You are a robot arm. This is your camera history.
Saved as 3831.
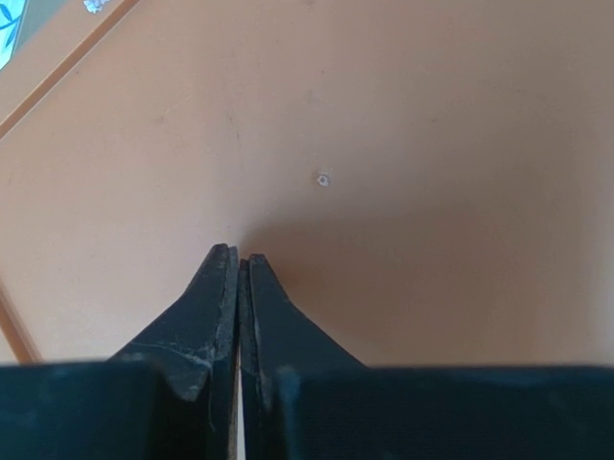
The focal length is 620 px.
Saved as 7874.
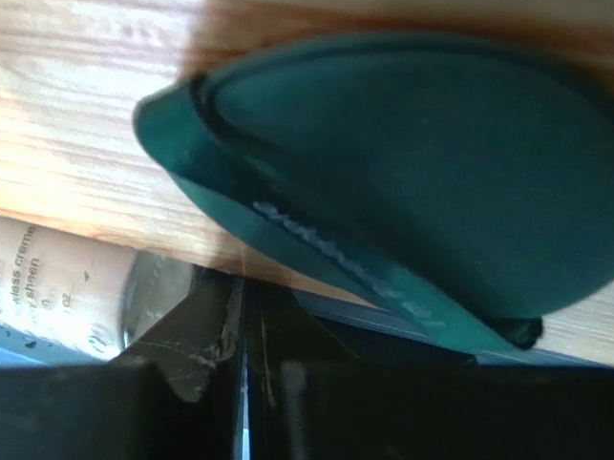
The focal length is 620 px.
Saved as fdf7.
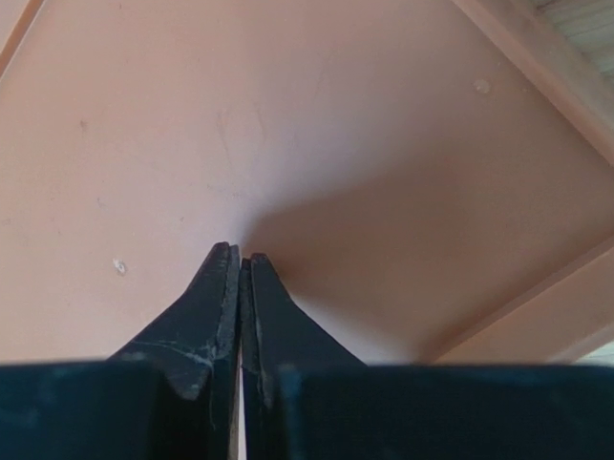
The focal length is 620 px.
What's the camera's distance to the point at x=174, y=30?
5.7 in
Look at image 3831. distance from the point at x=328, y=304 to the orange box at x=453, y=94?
2.2 in
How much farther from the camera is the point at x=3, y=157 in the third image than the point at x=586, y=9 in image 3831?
2.3 in
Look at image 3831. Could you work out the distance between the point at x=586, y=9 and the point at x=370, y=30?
1.7 in
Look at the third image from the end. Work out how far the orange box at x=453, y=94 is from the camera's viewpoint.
5.3 in
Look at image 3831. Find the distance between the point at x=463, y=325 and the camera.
5.5 in
